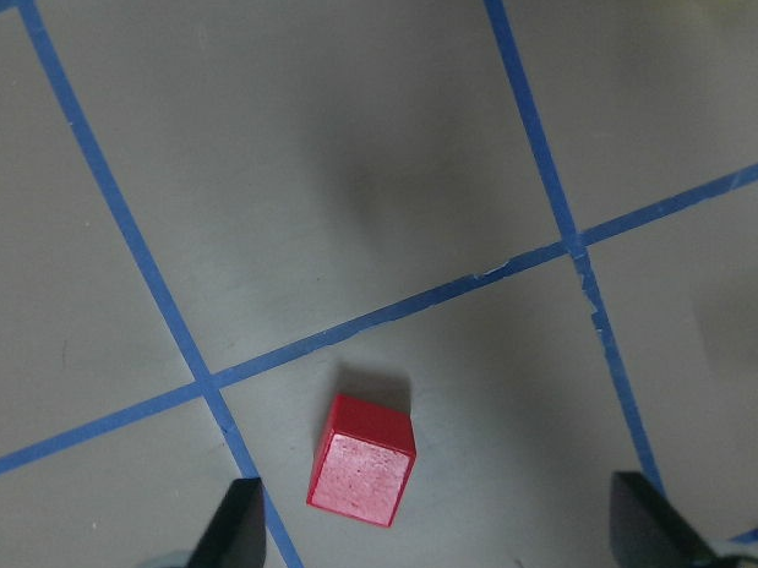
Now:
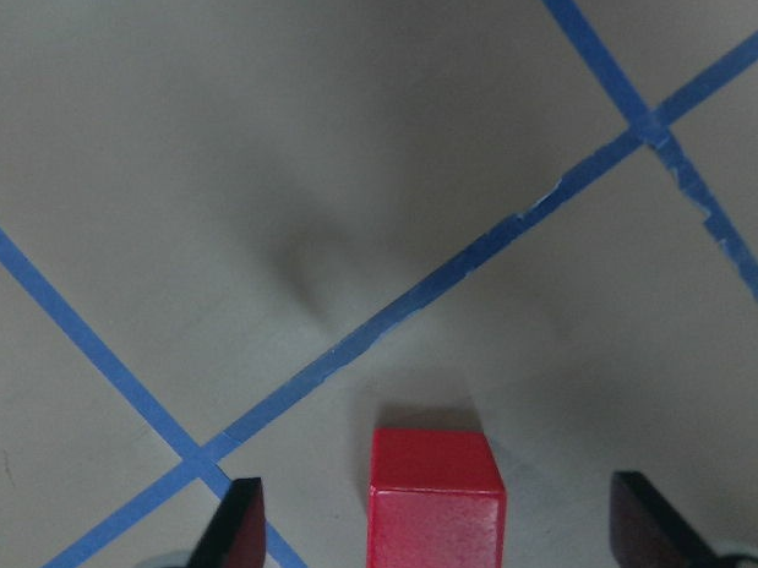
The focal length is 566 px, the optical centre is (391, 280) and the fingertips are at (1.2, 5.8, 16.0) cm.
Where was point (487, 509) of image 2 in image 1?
[401, 462]
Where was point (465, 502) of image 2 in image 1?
[389, 454]
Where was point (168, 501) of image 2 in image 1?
[175, 407]
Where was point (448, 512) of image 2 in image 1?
[376, 457]
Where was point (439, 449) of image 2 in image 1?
[378, 418]
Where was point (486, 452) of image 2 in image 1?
[409, 427]
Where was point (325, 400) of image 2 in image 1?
[308, 365]
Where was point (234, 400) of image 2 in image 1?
[245, 349]
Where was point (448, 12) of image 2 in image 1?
[467, 131]
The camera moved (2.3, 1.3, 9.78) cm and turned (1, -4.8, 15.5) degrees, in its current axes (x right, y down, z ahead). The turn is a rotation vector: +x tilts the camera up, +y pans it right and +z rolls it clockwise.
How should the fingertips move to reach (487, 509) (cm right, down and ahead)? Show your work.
Match in image 1: (401, 462)
Lens distortion: small
Corrected for the turn = (401, 462) rotated by (-1, 4.8, -15.5) degrees = (499, 459)
Shift in y = 459 - 509 = -50 px
Pixels from centre = 459 - 280 = 179 px
Depth = (focal length * move down - pixels from centre * move ahead) / shift = (566 * 1.3 - 179 * 9.78) / (-50) = (735.8 - 1750.62) / (-50) = -1014.82 / (-50) = 20.3 cm
Right of the camera = (x - centre x) * depth / focal length = (487 - 391) * 20.3 / 566 = 3.4 cm
Down from the camera = (y - centre y) * depth / focal length = (509 - 280) * 20.3 / 566 = 8.2 cm
Offset = (right, down, depth) - fingertips = (3.4, 8.2, 20.3) - (1.2, 5.8, 16.0) = (2.2, 2.4, 4.3) cm
Would closing now pinch that exact spot? no
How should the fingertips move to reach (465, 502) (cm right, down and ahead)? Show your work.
Match in image 1: (389, 454)
Lens distortion: small
Corrected for the turn = (389, 454) rotated by (-1, 4.8, -15.5) degrees = (485, 454)
Shift in y = 454 - 502 = -48 px
Pixels from centre = 454 - 280 = 174 px
Depth = (focal length * move down - pixels from centre * move ahead) / shift = (566 * 1.3 - 174 * 9.78) / (-48) = (735.8 - 1701.72) / (-48) = -965.92 / (-48) = 20.1 cm
Right of the camera = (x - centre x) * depth / focal length = (465 - 391) * 20.1 / 566 = 2.6 cm
Down from the camera = (y - centre y) * depth / focal length = (502 - 280) * 20.1 / 566 = 7.9 cm
Offset = (right, down, depth) - fingertips = (2.6, 7.9, 20.1) - (1.2, 5.8, 16.0) = (1.4, 2.1, 4.1) cm
Would closing now pinch that exact spot? no
